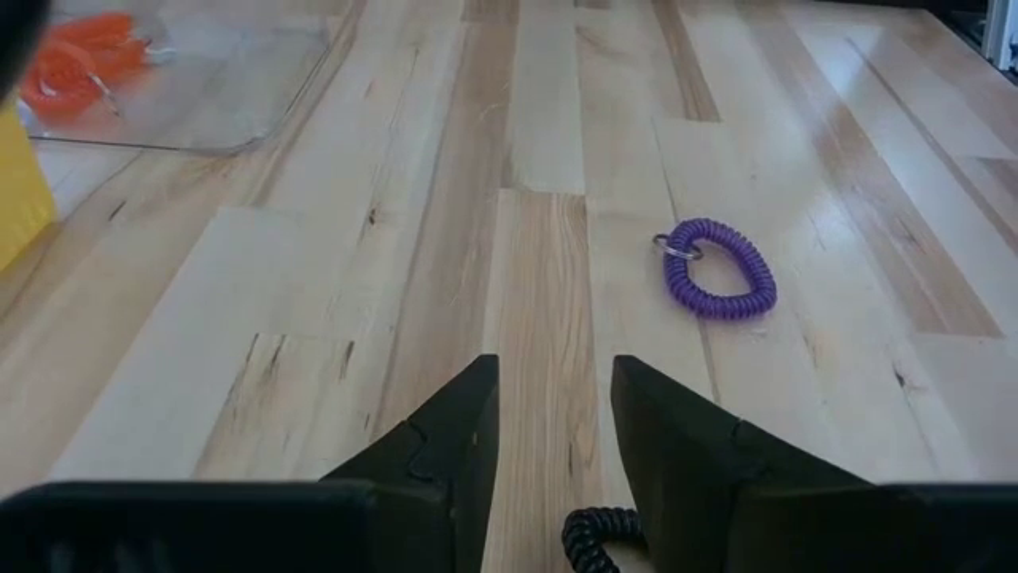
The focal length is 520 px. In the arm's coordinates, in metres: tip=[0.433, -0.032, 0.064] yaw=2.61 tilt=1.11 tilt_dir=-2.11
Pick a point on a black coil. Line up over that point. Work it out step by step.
Black coil: at (595, 524)
Going straight down, the gripper lands at: (543, 509)
Error right in the image ≈ 0.014 m
Error up in the image ≈ -0.008 m
Image right, in the arm's axes = (cos(yaw), sin(yaw)) = (cos(2.61), sin(2.61)) = (-0.862, 0.507)
Image up, in the arm's axes = (-sin(yaw), cos(yaw)) = (-0.507, -0.862)
Move = error right × image right + error up × image up = 0.014 × (-0.862, 0.507) + (-0.008) × (-0.507, -0.862) = (-0.008, 0.014) m
Target = tip + move = (0.433, -0.032) + (-0.008, 0.014) = (0.425, -0.018) m
Length of the move = √((-0.008)² + 0.014²) = 0.016 m
Lined up before the move (within 0.02 m)? 0.016 < 0.02, so yes
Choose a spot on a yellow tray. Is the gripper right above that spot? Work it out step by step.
Yellow tray: at (26, 198)
Going straight down, the gripper lands at: (543, 509)
Error right in the image ≈ -0.211 m
Error up in the image ≈ 0.110 m
Image right, in the arm's axes = (cos(yaw), sin(yaw)) = (cos(2.61), sin(2.61)) = (-0.862, 0.507)
Image up, in the arm's axes = (-sin(yaw), cos(yaw)) = (-0.507, -0.862)
Move = error right × image right + error up × image up = -0.211 × (-0.862, 0.507) + 0.110 × (-0.507, -0.862) = (0.126, -0.202) m
Target = tip + move = (0.433, -0.032) + (0.126, -0.202) = (0.559, -0.234) m
Length of the move = √(0.126² + (-0.202)²) = 0.238 m
Lined up (within 0.02 m)? 0.238 ≥ 0.02, so no
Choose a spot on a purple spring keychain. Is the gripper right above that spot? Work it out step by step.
Purple spring keychain: at (737, 307)
Going straight down, the gripper lands at: (543, 509)
Error right in the image ≈ 0.081 m
Error up in the image ≈ 0.078 m
Image right, in the arm's axes = (cos(yaw), sin(yaw)) = (cos(2.61), sin(2.61)) = (-0.862, 0.507)
Image up, in the arm's axes = (-sin(yaw), cos(yaw)) = (-0.507, -0.862)
Move = error right × image right + error up × image up = 0.081 × (-0.862, 0.507) + 0.078 × (-0.507, -0.862) = (-0.109, -0.026) m
Target = tip + move = (0.433, -0.032) + (-0.109, -0.026) = (0.324, -0.058) m
Length of the move = √((-0.109)² + (-0.026)²) = 0.112 m
Lined up (within 0.02 m)? 0.112 ≥ 0.02, so no
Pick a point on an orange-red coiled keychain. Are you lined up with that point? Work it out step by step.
Orange-red coiled keychain: at (89, 56)
Going straight down, the gripper lands at: (543, 509)
Error right in the image ≈ -0.255 m
Error up in the image ≈ 0.238 m
Image right, in the arm's axes = (cos(yaw), sin(yaw)) = (cos(2.61), sin(2.61)) = (-0.862, 0.507)
Image up, in the arm's axes = (-sin(yaw), cos(yaw)) = (-0.507, -0.862)
Move = error right × image right + error up × image up = -0.255 × (-0.862, 0.507) + 0.238 × (-0.507, -0.862) = (0.099, -0.334) m
Target = tip + move = (0.433, -0.032) + (0.099, -0.334) = (0.532, -0.366) m
Length of the move = √(0.099² + (-0.334)²) = 0.348 m
Lined up (within 0.02 m)? 0.348 ≥ 0.02, so no
